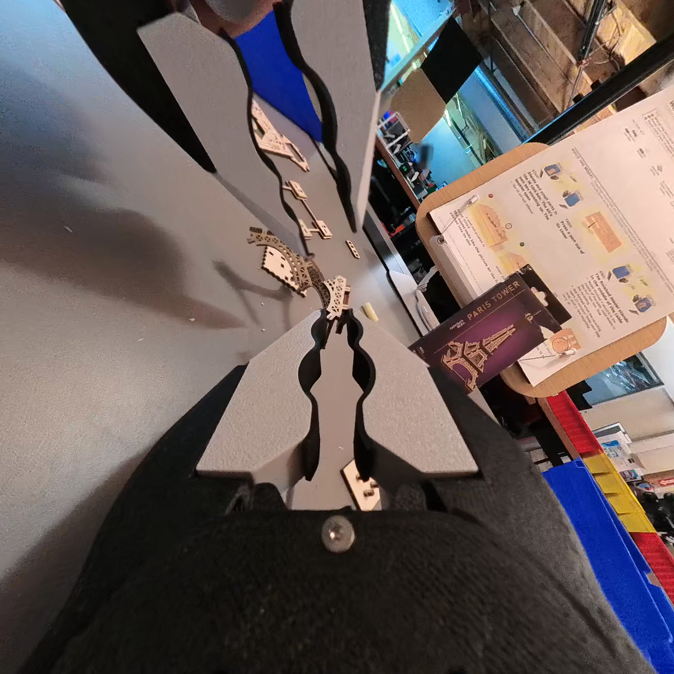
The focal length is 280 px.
Prompt: Quick one: depth of the spot at 48,37? Roughly is fine. Tell me briefly.
Response: Depth: 17 cm.

Prompt: Give me the depth of the spot at 522,343. Roughly is fine. Tell me briefly.
Response: 37 cm from the camera.

Prompt: camera to the spot at 663,500 distance pls
Roughly is fine. Tell me briefly.
Response: The depth is 168 cm.

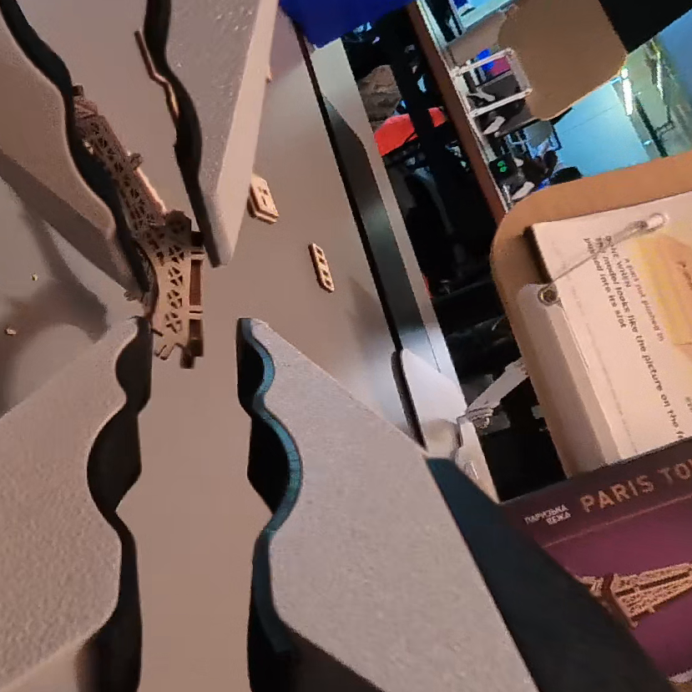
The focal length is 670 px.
Prompt: Quick one: depth of the spot at 470,634? Roughly is fine. Tell me briefly.
Response: Depth: 7 cm.

Prompt: Give me the depth of the spot at 446,46. Roughly is fine. Tell me briefly.
Response: 254 cm from the camera.

Prompt: camera to the spot at 287,549 distance pls
Roughly is fine. Tell me briefly.
Response: The depth is 8 cm.

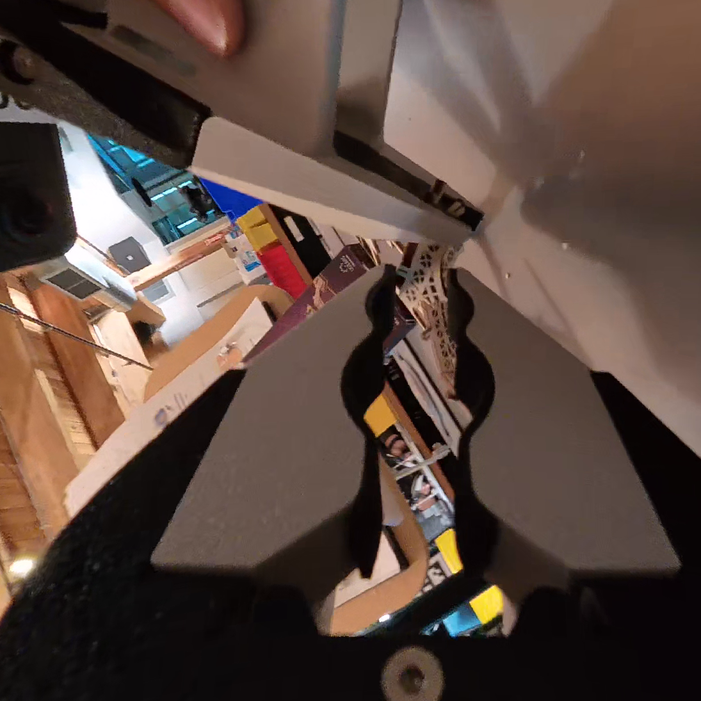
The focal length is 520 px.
Prompt: Quick one: depth of the spot at 513,471? Roughly is fine. Tell me briefly.
Response: Depth: 7 cm.

Prompt: Give me the depth of the spot at 0,526. Roughly is fine. Tell me briefly.
Response: 410 cm from the camera.

Prompt: camera to the spot at 306,265 distance pls
Roughly is fine. Tell me briefly.
Response: The depth is 200 cm.

